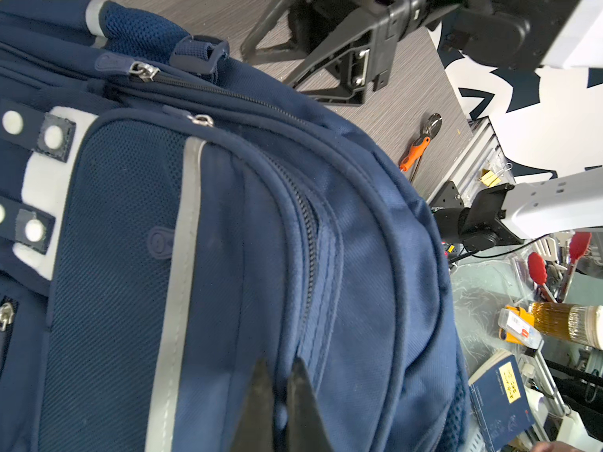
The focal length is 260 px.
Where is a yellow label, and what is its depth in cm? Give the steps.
Location: (507, 372)
Edges: (504, 364), (515, 400)
Apparent size = √((515 − 504)² + (400 − 364)²) = 38 px
Physical size ≈ 8.8 cm
Depth = focal length × physical size / apparent size = 260 × 8.8 / 38 = 60.2 cm
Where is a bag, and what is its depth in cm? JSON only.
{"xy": [150, 226], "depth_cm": 11.9}
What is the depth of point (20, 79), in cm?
16.5
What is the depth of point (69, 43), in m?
0.165
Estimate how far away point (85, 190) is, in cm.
13.2
